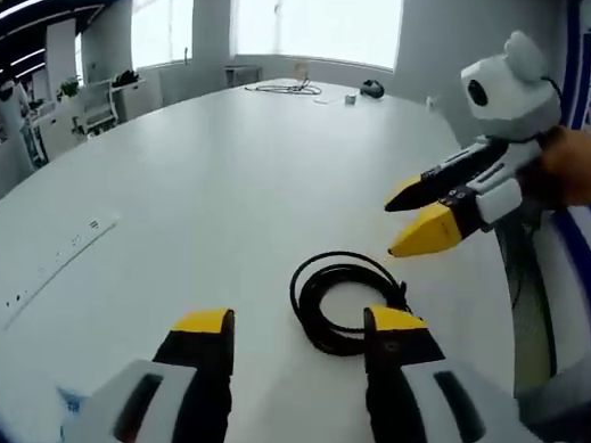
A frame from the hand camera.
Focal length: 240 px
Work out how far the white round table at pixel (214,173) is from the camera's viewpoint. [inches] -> I'd say 16.4in.
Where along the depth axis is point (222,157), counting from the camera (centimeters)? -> 46.6cm.
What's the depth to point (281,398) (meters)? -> It's roughly 0.157m from the lens.
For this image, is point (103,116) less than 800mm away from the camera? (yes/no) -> No.
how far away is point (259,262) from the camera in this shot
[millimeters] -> 269mm.
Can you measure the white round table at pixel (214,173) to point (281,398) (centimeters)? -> roughly 37.3cm
